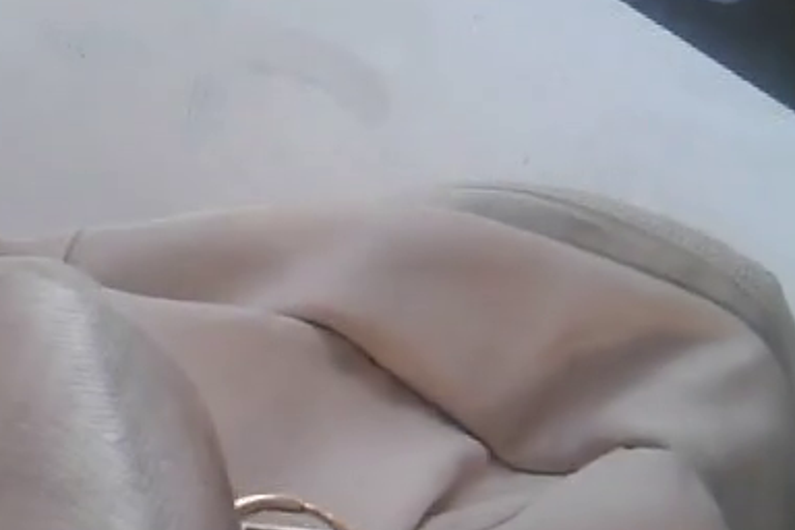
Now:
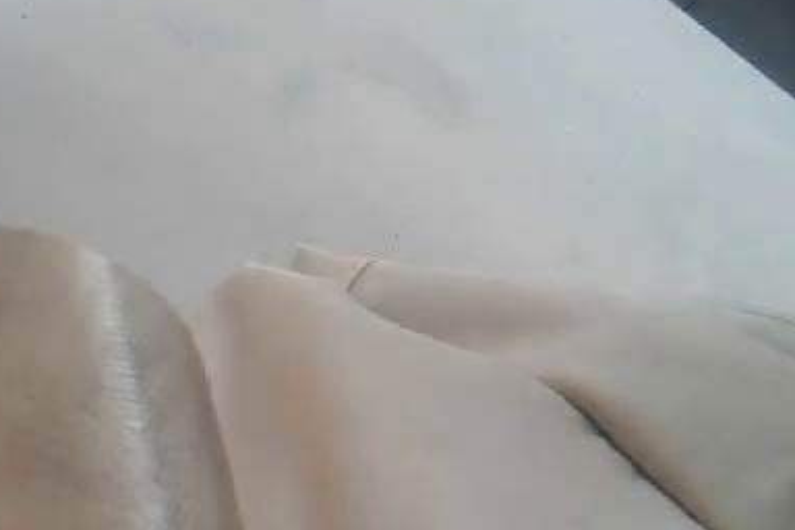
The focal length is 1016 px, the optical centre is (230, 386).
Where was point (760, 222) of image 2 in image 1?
[702, 186]
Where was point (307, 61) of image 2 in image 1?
[212, 64]
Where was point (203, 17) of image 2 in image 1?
[93, 27]
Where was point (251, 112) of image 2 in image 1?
[160, 125]
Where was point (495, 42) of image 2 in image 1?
[406, 27]
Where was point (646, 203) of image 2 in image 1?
[587, 179]
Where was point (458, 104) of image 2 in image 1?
[379, 95]
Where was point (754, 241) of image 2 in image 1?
[700, 206]
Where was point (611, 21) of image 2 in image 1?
out of view
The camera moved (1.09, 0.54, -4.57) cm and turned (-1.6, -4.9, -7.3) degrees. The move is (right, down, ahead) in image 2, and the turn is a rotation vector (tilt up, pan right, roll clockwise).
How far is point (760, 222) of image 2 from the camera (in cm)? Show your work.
Same point in image 1: (702, 186)
Lens distortion: small
With the camera's turn undone = (702, 186) rotated by (1.6, 4.9, 7.3) degrees = (840, 217)
Parallax in x = 840 − 760 = 80 px
Pixels from centre = 840 − 230 = 610 px
Depth = (focal length × move right − pixels from centre × move ahead) / parallax = (1016 × 1.09 − 610 × (-4.57)) / 80 = (1107.44 − (-2787.7)) / 80 = 3895.14 / 80 = 48.7 cm
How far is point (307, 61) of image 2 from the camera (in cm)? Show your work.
Same point in image 1: (212, 64)
Lens distortion: small
With the camera's turn undone = (212, 64) rotated by (1.6, 4.9, 7.3) degrees = (343, 37)
Parallax in x = 343 − 307 = 36 px
Pixels from centre = 343 − 230 = 113 px
Depth = (focal length × move right − pixels from centre × move ahead) / parallax = (1016 × 1.09 − 113 × (-4.57)) / 36 = (1107.44 − (-516.41)) / 36 = 1623.85 / 36 = 45.1 cm
